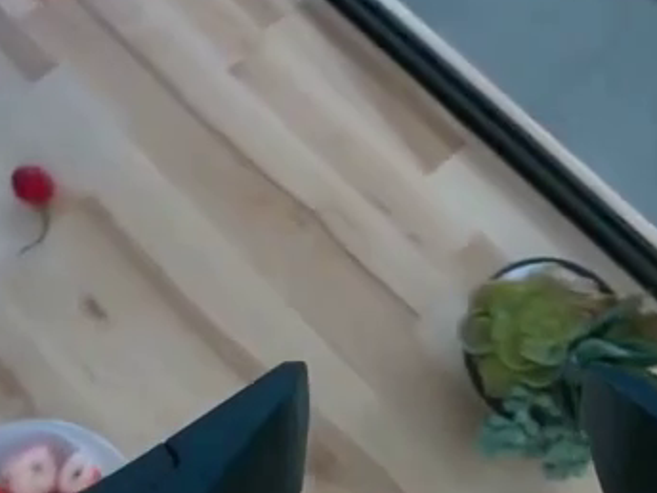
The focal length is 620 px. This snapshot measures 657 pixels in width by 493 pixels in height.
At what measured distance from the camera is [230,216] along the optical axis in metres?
0.45

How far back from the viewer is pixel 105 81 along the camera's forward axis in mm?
488

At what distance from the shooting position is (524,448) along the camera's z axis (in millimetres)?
358

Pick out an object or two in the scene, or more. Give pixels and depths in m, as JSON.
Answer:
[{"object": "potted green plant", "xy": [560, 352], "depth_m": 0.323}]

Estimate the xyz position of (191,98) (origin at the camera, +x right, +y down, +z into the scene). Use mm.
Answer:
(-99, -108, 481)

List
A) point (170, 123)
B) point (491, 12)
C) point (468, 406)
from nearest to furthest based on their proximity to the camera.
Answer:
point (468, 406), point (170, 123), point (491, 12)

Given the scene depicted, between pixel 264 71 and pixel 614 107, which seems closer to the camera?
pixel 264 71

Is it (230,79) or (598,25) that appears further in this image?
(598,25)

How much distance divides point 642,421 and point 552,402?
264 millimetres

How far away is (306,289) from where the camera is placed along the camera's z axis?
0.43 metres

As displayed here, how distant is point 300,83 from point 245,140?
6.2cm

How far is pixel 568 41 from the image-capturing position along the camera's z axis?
1.59 meters

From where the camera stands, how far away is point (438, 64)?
467 mm

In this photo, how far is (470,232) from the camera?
1.431ft

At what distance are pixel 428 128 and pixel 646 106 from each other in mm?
1310

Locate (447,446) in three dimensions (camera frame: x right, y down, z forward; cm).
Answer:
(7.6, 12.8, 38.7)

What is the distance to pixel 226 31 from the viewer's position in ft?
1.64

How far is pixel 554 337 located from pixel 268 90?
28.1 cm
